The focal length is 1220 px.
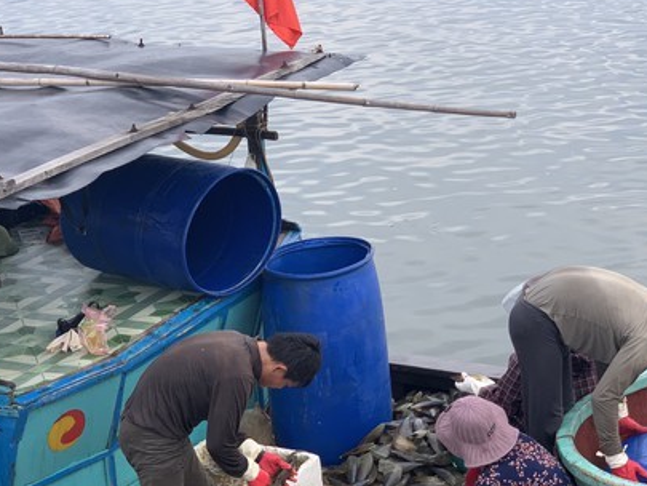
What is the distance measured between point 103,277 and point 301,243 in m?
1.19

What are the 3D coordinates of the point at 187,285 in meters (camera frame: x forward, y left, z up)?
(6.63, 0.74, -0.23)

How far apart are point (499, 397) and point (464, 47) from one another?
16922 mm

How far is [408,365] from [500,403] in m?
1.34

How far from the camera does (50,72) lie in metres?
6.92

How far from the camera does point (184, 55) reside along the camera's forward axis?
7612mm

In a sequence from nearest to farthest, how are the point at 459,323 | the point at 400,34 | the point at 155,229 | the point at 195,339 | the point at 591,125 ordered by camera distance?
1. the point at 195,339
2. the point at 155,229
3. the point at 459,323
4. the point at 591,125
5. the point at 400,34

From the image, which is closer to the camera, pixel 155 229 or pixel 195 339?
pixel 195 339

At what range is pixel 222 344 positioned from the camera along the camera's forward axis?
5.31m

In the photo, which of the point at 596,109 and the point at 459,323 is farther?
the point at 596,109

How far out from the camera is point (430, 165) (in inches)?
677

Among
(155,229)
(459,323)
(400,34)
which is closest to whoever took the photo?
(155,229)

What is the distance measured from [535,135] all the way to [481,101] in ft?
4.85

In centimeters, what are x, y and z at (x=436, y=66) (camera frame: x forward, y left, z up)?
(2144, -197, 308)

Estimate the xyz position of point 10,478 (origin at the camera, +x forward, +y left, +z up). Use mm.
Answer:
(5707, 1482, -1116)

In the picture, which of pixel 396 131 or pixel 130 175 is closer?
pixel 130 175

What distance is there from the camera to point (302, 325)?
672cm

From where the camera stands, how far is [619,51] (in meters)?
21.8

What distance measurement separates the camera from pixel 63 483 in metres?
5.96

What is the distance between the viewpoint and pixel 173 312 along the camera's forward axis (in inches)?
259

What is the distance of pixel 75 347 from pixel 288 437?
4.76 ft

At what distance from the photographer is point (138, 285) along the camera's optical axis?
692cm

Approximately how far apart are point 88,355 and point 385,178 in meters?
10.9
